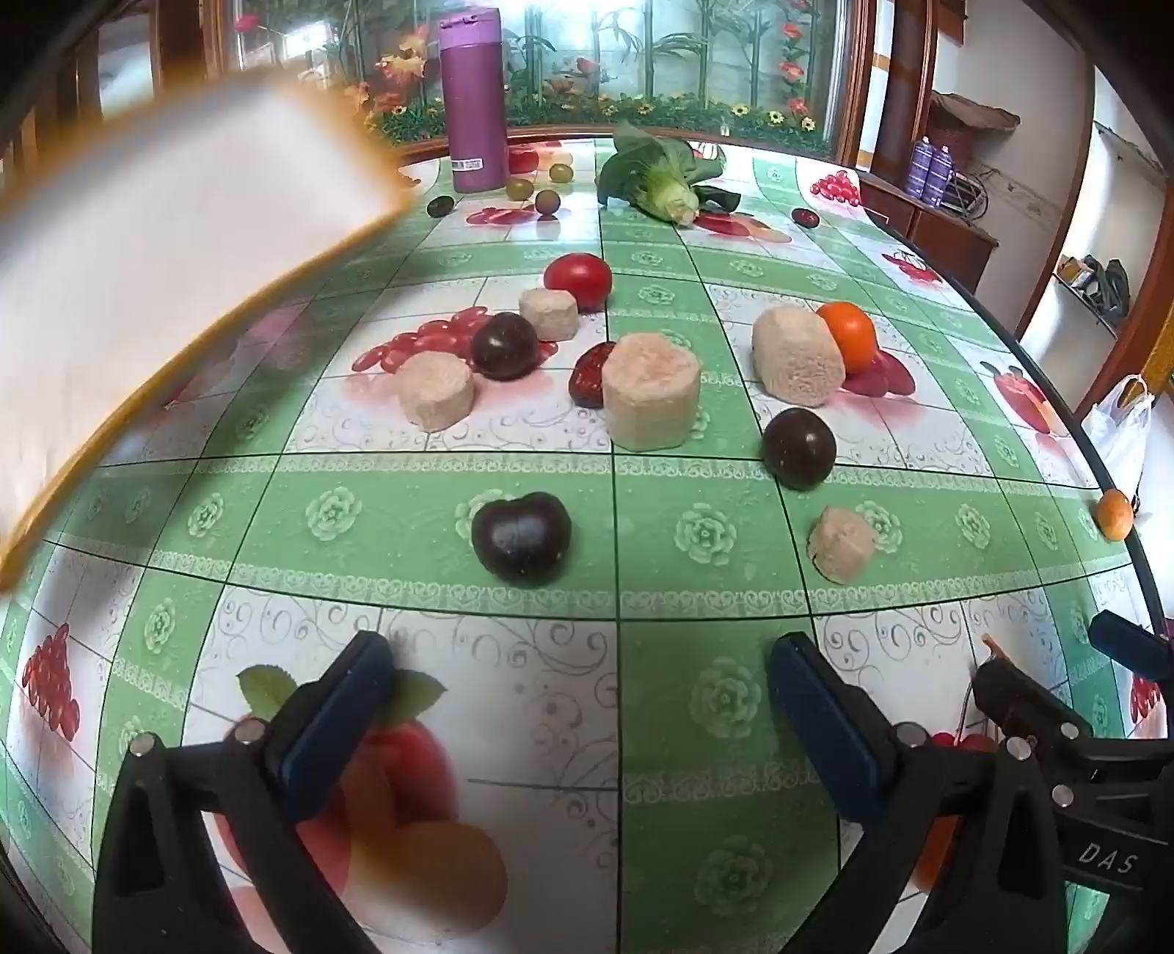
Hey, how wide's the dark plum @ <522, 540>?
~1.1 inches.
which is deeper the bok choy @ <661, 177> or the dark plum @ <522, 540>
The bok choy.
Next: the red tomato @ <578, 281> or the fruit-print tablecloth @ <661, 808>, which is closer to the camera?
The fruit-print tablecloth.
How far is the dark plum @ <522, 540> to the orange fruit @ <850, 336>?
~6.7 inches.
